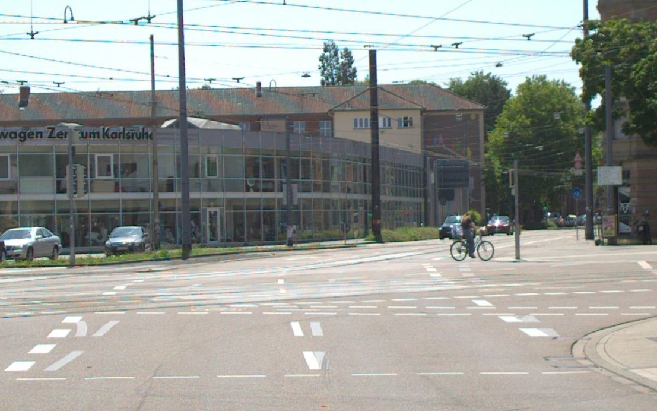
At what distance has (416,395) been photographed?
19.0 m

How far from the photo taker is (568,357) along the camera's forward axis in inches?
968

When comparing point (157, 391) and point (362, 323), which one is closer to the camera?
point (157, 391)

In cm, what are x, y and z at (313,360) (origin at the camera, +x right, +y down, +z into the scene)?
(-18, 179, 2367)

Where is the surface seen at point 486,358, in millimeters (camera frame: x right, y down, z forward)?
(1901, 1819, 24418)

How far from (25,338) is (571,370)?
8515mm

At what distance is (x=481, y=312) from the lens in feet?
110

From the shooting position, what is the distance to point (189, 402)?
18.2m

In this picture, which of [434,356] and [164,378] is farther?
[434,356]

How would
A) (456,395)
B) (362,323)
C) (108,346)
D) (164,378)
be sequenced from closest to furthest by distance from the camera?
(456,395)
(164,378)
(108,346)
(362,323)

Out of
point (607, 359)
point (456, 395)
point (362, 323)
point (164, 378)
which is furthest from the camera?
point (362, 323)

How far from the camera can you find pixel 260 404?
17.7 m

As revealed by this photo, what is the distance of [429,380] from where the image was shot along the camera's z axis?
20.7 meters

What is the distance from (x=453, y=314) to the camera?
33.1m

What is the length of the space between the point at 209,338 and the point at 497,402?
32.2ft

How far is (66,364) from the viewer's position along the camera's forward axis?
2313 centimetres

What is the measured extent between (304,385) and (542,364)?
14.2ft

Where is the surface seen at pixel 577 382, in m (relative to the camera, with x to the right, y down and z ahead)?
(2.50, 1.77, 20.54)

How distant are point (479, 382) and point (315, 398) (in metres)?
2.72

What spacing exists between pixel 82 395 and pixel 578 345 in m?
9.49

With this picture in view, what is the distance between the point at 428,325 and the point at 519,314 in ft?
10.4

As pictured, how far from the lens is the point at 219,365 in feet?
75.0

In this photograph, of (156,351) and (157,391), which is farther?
(156,351)
